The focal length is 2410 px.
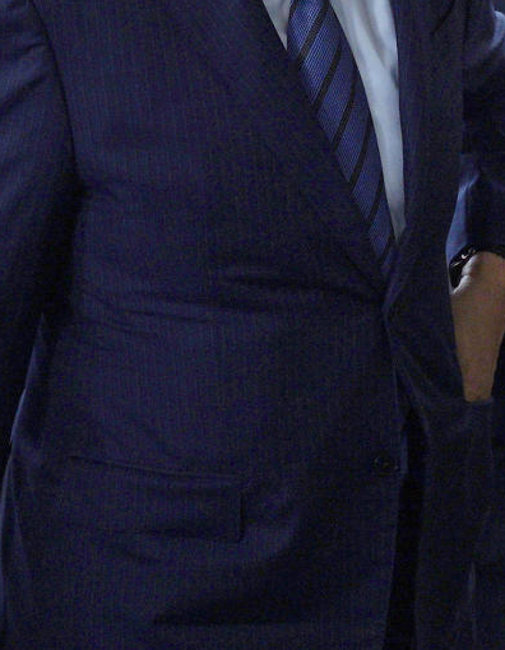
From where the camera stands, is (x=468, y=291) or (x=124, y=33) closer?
(x=124, y=33)

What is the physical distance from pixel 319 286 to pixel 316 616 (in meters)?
0.27

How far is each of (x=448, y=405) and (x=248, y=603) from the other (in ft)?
0.89

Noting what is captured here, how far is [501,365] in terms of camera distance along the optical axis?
9.28 feet

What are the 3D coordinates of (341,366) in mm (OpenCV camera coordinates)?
(72, 34, 1961)

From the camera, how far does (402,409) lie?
2.05 metres

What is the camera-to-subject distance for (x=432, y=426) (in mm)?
2066

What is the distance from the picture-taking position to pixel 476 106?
254 cm

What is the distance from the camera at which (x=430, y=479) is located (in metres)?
2.07

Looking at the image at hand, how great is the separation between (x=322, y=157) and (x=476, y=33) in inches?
21.3

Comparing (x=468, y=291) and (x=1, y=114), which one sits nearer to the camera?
(x=1, y=114)

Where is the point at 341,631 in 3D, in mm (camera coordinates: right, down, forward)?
(73, 252, 1991)

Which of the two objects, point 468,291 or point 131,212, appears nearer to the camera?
point 131,212

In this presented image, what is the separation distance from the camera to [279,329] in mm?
1934

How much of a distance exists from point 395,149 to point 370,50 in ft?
0.30

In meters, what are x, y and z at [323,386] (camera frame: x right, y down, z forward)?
(0.06, 0.05, 1.95)

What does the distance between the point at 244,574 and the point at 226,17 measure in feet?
1.47

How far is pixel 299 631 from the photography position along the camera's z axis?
197 cm

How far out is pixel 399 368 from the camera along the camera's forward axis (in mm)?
2012

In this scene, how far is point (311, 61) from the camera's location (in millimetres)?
1990

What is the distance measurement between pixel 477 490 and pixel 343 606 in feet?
0.78
